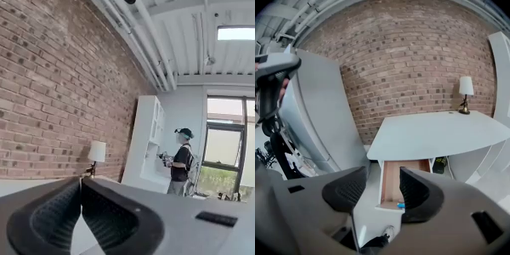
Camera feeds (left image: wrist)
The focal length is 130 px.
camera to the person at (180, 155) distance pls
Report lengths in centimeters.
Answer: 238.7 centimeters
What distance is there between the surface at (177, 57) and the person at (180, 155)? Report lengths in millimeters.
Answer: 1902 millimeters
